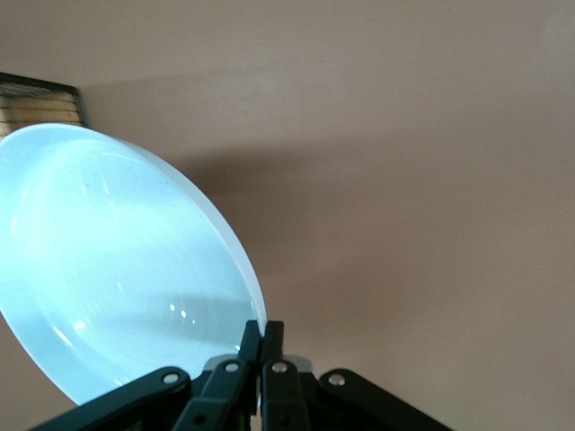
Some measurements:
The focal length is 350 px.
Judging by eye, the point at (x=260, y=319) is 15.2 cm from the camera.
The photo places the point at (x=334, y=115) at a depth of 50.5 cm.
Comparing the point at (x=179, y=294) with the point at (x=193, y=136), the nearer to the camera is the point at (x=179, y=294).
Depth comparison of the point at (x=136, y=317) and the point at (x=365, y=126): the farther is the point at (x=365, y=126).
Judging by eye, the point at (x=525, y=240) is 58.3 cm from the camera.
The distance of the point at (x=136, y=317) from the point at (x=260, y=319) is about 8.2 cm.
